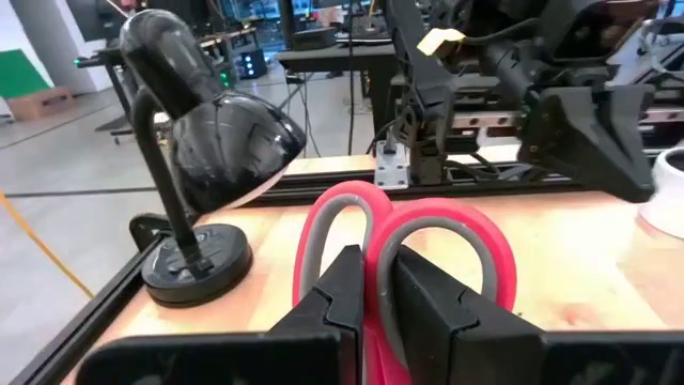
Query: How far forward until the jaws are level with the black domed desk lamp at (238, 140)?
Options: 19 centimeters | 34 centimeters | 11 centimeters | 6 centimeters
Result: 19 centimeters
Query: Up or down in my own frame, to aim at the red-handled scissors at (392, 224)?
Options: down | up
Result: up
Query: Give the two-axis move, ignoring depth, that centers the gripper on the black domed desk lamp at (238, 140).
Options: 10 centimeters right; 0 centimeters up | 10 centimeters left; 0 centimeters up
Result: 10 centimeters left; 0 centimeters up
